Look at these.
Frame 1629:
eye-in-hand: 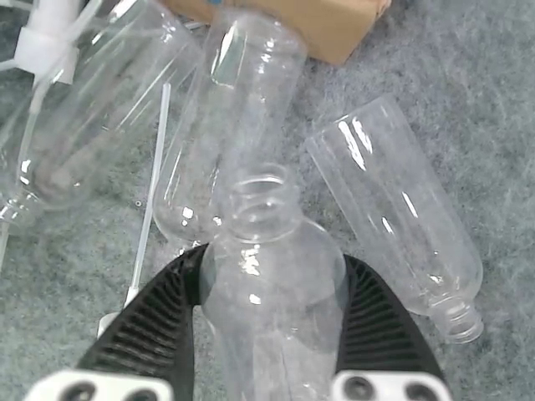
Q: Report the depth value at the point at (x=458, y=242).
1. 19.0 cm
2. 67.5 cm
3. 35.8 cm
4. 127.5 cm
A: 1. 19.0 cm
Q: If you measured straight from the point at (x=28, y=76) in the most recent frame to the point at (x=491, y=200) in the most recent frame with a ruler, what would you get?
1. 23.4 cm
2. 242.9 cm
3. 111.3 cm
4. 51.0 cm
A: 1. 23.4 cm
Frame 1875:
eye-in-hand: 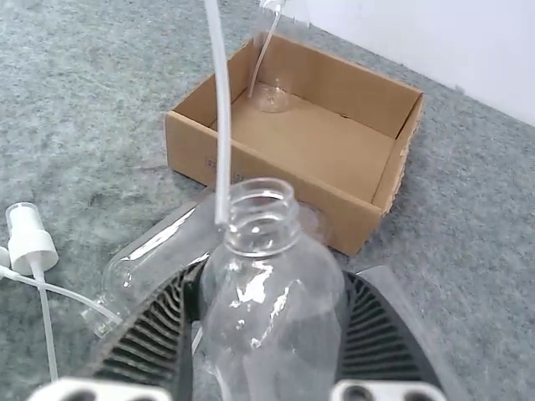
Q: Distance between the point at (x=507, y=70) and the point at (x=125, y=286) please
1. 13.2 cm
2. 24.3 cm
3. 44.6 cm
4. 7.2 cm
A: 3. 44.6 cm
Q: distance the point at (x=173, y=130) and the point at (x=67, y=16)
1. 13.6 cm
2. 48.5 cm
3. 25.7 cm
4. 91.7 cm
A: 3. 25.7 cm
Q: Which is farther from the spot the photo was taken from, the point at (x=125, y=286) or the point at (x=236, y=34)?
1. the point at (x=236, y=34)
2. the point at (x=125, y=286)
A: 1. the point at (x=236, y=34)
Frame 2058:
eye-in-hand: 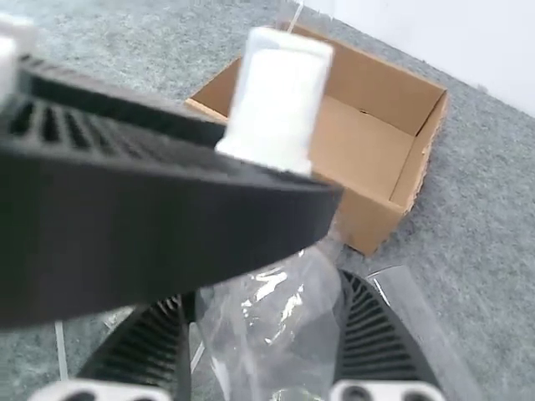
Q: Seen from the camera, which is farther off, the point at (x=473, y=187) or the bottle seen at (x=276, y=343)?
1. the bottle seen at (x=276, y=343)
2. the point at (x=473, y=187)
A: 2. the point at (x=473, y=187)
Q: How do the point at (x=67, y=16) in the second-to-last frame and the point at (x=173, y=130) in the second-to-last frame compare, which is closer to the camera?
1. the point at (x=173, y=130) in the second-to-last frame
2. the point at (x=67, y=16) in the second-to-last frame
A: 1. the point at (x=173, y=130) in the second-to-last frame
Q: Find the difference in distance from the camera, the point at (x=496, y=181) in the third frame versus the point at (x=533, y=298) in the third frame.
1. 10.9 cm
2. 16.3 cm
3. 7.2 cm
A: 3. 7.2 cm
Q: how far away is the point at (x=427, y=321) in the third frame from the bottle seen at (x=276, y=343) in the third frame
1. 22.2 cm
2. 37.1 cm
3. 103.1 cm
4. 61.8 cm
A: 1. 22.2 cm
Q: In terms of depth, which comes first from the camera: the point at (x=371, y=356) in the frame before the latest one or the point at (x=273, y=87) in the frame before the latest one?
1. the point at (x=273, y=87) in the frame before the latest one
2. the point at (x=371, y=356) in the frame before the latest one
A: 2. the point at (x=371, y=356) in the frame before the latest one
